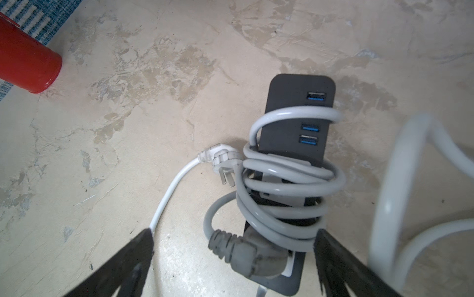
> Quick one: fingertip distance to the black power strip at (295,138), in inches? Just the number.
3.1
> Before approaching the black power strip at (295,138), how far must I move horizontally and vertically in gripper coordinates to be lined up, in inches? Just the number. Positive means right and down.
(1.8, -1.4)
